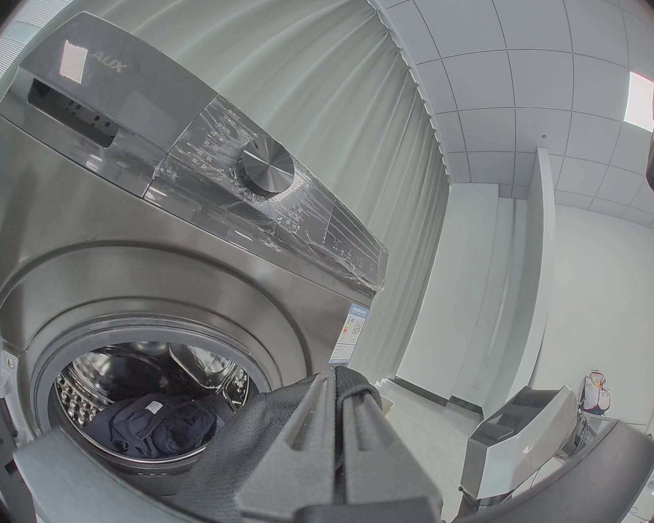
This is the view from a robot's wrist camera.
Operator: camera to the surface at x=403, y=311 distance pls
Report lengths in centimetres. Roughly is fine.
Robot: 194 centimetres
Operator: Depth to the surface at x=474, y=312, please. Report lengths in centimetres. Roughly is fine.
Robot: 195 centimetres
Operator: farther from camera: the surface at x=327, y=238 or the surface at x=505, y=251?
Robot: The surface at x=505, y=251
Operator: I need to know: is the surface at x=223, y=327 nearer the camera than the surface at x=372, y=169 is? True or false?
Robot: True
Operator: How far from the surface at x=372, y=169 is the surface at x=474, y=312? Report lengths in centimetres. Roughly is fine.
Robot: 198 centimetres
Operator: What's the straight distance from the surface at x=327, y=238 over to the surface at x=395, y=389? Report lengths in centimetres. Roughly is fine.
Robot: 236 centimetres
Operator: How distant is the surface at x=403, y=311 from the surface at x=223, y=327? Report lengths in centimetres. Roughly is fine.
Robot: 201 centimetres
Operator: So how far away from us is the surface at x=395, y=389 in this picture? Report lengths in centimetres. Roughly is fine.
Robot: 195 centimetres
